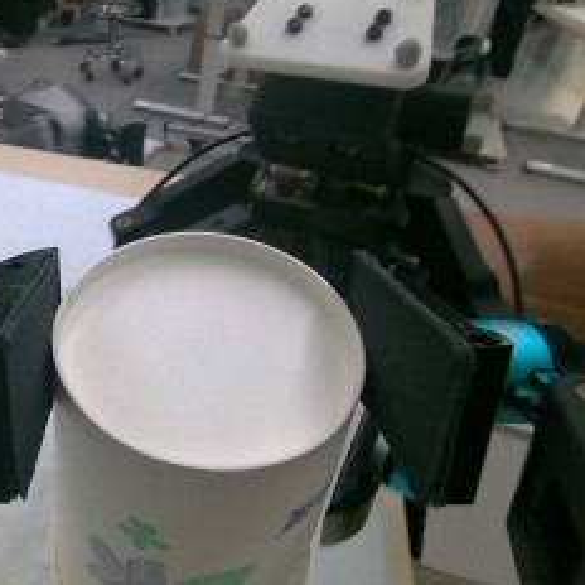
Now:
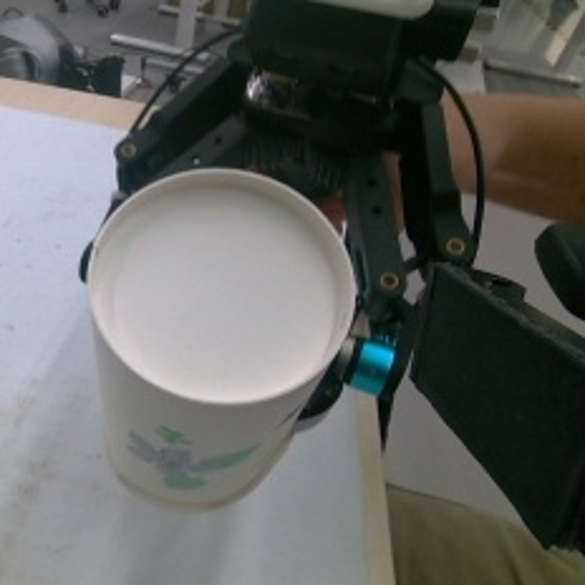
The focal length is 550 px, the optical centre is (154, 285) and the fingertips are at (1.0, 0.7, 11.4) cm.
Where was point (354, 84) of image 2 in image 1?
[358, 171]
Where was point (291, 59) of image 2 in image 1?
[293, 144]
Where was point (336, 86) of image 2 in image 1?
[342, 177]
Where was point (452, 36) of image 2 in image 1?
[453, 122]
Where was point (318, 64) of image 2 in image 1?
[320, 146]
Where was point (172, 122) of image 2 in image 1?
[170, 202]
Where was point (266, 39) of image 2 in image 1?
[269, 123]
